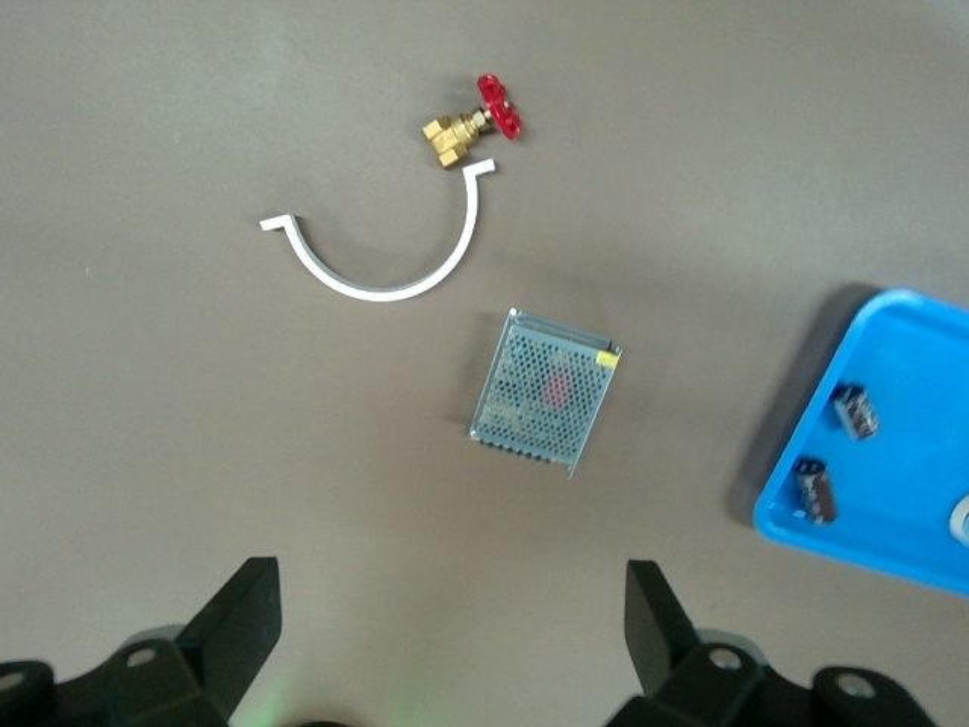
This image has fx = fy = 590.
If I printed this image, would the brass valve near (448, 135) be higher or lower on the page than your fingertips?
higher
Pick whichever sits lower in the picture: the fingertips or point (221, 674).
point (221, 674)
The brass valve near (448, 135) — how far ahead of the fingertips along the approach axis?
32 cm
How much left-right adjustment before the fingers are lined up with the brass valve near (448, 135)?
2 cm to the left
